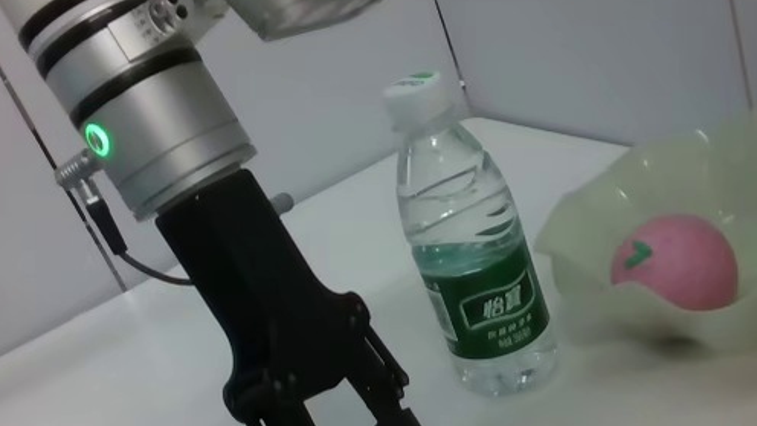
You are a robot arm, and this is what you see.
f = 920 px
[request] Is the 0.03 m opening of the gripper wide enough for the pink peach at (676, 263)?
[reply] No.
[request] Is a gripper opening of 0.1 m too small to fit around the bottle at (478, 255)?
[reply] No.
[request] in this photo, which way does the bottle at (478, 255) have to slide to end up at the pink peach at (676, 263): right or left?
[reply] Right.
